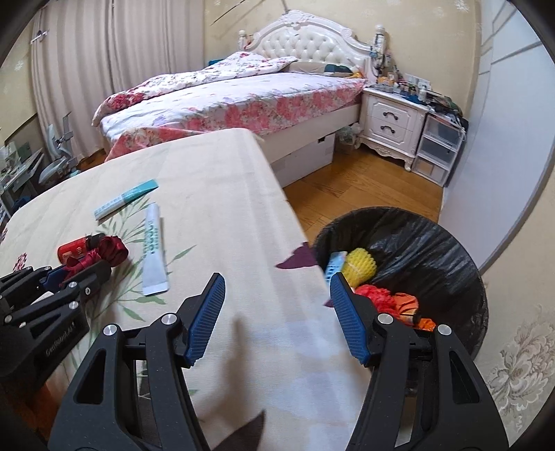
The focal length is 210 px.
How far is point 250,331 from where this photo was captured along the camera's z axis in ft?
0.400

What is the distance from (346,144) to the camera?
5.034ft

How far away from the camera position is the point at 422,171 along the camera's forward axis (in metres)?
1.415

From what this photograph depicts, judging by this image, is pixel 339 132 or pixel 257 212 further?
pixel 339 132

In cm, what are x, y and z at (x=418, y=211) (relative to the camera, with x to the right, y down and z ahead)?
(88.4, -8.3, 114.9)

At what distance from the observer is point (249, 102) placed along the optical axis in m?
0.732

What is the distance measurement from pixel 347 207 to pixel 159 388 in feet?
3.961

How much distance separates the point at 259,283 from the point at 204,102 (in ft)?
2.394

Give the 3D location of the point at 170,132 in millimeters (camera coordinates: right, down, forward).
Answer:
(-311, -264, 521)

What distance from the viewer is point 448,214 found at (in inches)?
34.63

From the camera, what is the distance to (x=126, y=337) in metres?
0.061

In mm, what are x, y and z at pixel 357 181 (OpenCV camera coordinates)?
(525, -284, 1342)

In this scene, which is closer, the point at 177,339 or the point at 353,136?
the point at 177,339

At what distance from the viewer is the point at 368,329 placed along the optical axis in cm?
7.0

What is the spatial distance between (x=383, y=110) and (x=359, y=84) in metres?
0.272

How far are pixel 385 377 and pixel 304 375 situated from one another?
0.072 m

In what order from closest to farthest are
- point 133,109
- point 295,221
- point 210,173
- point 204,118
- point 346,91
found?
point 295,221, point 210,173, point 204,118, point 133,109, point 346,91

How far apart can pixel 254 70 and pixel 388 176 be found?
1330 mm

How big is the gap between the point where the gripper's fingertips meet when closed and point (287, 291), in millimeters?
17

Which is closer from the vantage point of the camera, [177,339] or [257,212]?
[177,339]

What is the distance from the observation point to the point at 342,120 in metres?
1.361

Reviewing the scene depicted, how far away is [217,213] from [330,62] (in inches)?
85.81

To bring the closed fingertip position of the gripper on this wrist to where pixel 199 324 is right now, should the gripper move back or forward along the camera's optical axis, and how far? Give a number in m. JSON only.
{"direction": "back", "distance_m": 0.055}

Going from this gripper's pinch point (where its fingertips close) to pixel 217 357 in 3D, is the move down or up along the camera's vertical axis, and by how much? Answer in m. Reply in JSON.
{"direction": "down", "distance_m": 0.044}

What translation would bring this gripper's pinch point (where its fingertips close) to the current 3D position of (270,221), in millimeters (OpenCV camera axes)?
(-8, -39, 62)

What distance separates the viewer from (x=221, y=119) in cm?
67.5

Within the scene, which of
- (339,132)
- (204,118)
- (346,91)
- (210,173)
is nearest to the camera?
(210,173)
